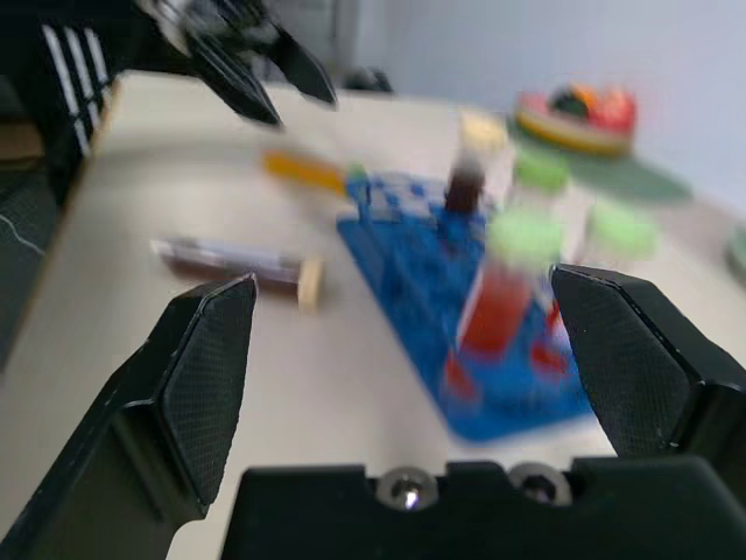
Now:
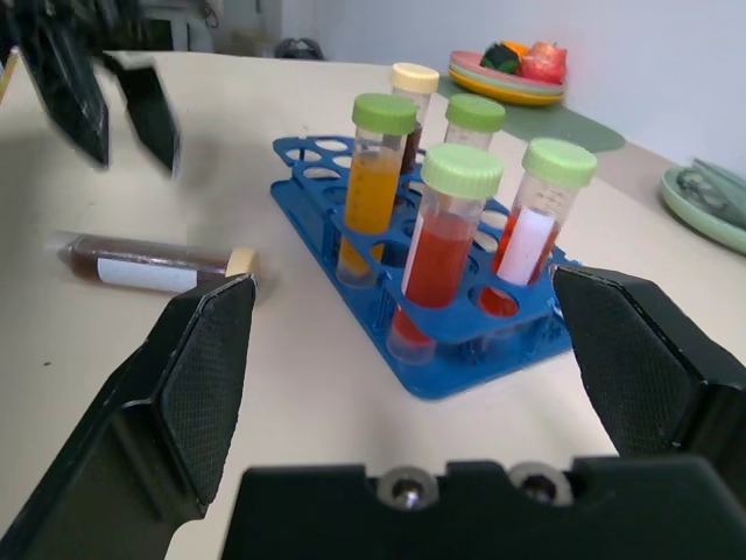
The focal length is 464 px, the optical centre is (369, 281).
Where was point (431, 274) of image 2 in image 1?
[487, 329]
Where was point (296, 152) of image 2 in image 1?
[363, 192]
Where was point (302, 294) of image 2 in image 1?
[360, 330]
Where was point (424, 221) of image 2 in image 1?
[485, 279]
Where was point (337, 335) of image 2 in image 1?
[390, 373]
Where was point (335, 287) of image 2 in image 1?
[391, 326]
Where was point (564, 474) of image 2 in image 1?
on the gripper
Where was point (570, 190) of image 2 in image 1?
[630, 261]
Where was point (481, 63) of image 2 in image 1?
[550, 108]
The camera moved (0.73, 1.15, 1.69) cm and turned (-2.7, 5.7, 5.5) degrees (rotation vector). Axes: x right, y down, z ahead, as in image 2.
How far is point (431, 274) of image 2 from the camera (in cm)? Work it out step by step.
In image 1: (487, 329)
Lens distortion: small
With the camera's turn undone = (487, 329) rotated by (2.7, -5.7, -5.5) degrees = (442, 297)
Parallax in y = 297 - 274 = 23 px
Pixels from centre = 297 - 281 = 16 px
Depth = (focal length × move down - pixels from centre × move ahead) / parallax = (464 × 1.15 - 16 × 1.69) / 23 = (533.6 - 27.04) / 23 = 506.56 / 23 = 22.0 cm
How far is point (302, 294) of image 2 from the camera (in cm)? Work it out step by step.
In image 1: (360, 330)
Lens distortion: small
With the camera's turn undone = (360, 330) rotated by (2.7, -5.7, -5.5) degrees = (317, 311)
Parallax in y = 311 - 294 = 17 px
Pixels from centre = 311 - 281 = 30 px
Depth = (focal length × move down - pixels from centre × move ahead) / parallax = (464 × 1.15 - 30 × 1.69) / 17 = (533.6 - 50.7) / 17 = 482.9 / 17 = 28.4 cm
